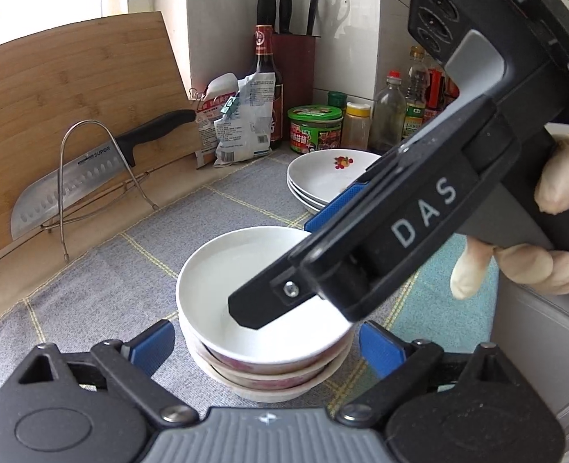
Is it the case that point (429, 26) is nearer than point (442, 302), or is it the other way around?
point (429, 26)

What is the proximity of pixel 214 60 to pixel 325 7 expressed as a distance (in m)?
0.26

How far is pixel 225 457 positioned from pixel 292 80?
61.5 cm

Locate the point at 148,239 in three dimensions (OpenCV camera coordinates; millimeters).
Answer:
(-164, 8, 343)

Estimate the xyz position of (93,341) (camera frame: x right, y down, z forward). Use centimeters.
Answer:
(-17.0, 9.6, 22.2)

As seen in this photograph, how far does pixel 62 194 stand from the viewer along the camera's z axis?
29.0cm

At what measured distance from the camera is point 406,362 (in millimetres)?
82

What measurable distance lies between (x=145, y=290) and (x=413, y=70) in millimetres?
655

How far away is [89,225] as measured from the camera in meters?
0.36

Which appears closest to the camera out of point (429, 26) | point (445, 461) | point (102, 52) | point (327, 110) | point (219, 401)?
point (445, 461)

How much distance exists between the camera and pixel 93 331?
23.0cm

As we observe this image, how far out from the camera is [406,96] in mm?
602

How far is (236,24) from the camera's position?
50.7 cm

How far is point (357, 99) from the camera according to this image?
58.8 cm

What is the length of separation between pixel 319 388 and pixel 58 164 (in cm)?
36.4

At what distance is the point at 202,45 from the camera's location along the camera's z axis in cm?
47.5

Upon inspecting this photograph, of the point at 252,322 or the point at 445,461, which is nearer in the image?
the point at 445,461

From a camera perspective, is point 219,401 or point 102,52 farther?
point 102,52

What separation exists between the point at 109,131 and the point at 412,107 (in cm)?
58.4

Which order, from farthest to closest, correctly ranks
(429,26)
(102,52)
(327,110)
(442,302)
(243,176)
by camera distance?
(327,110) → (243,176) → (102,52) → (442,302) → (429,26)

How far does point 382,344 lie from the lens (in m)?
0.11

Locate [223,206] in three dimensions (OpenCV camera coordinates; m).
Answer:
(-0.082, -0.034, 0.404)

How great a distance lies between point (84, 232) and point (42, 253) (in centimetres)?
6.9
